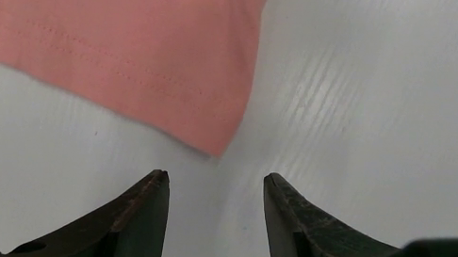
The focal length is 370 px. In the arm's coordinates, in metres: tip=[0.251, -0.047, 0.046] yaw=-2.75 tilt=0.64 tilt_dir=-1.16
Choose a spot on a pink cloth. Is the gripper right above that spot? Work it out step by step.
Pink cloth: pixel (128, 7)
Going straight down, the gripper lands at: (220, 152)
Offset right in the picture ≈ -0.040 m
Offset up in the picture ≈ 0.070 m
Picture right, in the arm's axes = (cos(yaw), sin(yaw)) = (cos(-2.75), sin(-2.75)) = (-0.924, -0.382)
Picture up, in the arm's axes = (-sin(yaw), cos(yaw)) = (0.382, -0.924)
Move = offset right * picture right + offset up * picture up = -0.040 * (-0.924, -0.382) + 0.070 * (0.382, -0.924) = (0.064, -0.049) m
New position = tip + move = (0.251, -0.047) + (0.064, -0.049) = (0.315, -0.096) m
Length of the move = sqrt(0.064^2 + (-0.049)^2) = 0.081 m
Lined up (within 0.02 m)? 0.081 >= 0.02, so no
